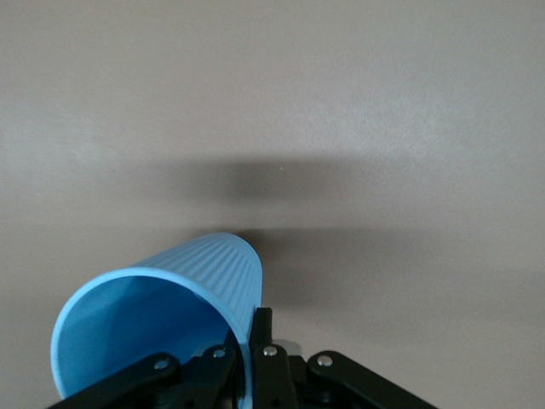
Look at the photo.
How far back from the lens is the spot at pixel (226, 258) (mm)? Around 163 millimetres
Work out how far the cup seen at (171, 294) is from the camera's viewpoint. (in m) Around 0.192 metres
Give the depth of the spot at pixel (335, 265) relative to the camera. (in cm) Around 22.9 centimetres
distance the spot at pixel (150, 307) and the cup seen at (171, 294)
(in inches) Around 0.7 inches
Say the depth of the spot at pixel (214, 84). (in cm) Around 22.4 centimetres
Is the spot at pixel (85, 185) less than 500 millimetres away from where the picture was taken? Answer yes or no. Yes
